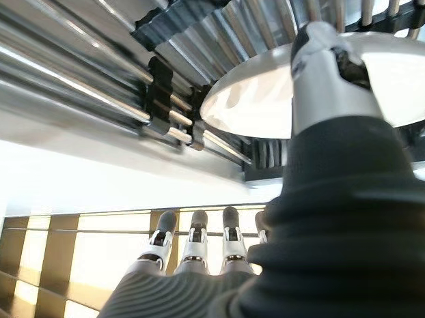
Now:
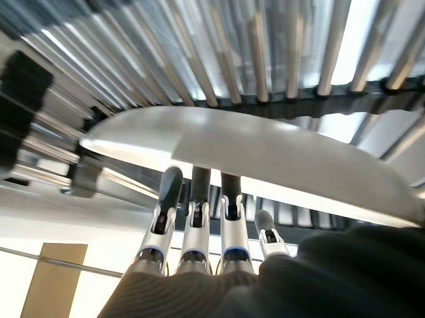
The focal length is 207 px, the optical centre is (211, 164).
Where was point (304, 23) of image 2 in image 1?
out of view
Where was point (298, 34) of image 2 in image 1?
out of view
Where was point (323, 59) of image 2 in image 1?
out of view
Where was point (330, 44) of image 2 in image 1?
out of view
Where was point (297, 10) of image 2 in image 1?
out of view
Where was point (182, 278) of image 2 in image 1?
on the gripper
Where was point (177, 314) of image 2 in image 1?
on the gripper
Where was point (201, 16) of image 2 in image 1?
out of view
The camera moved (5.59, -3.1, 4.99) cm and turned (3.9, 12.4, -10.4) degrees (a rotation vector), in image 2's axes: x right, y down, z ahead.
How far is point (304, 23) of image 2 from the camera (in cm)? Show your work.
In image 1: out of view, so can't triangulate
Estimated depth: about 7.8 cm
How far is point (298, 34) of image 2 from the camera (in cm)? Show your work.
In image 1: out of view, so can't triangulate
Estimated depth: about 8.2 cm
